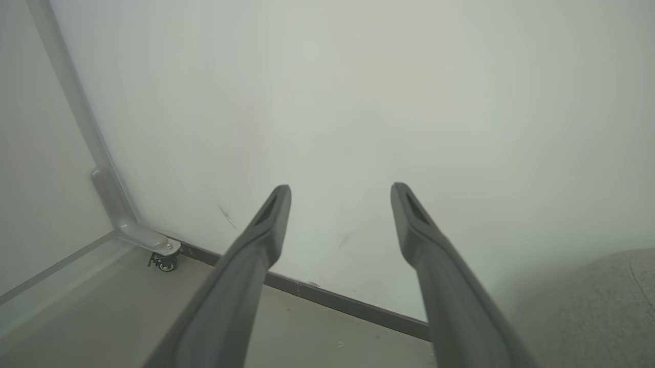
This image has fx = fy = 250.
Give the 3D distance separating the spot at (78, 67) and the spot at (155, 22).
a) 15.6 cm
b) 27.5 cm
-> b)
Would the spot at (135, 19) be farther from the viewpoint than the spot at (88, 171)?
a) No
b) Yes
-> a)
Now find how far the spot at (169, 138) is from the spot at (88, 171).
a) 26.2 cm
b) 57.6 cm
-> a)
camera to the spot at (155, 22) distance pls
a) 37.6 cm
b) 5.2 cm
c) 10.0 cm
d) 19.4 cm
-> a)
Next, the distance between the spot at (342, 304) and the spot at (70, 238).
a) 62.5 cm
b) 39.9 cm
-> a)
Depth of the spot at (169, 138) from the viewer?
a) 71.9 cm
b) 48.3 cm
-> b)
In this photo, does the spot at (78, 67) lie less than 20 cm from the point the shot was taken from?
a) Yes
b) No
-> b)
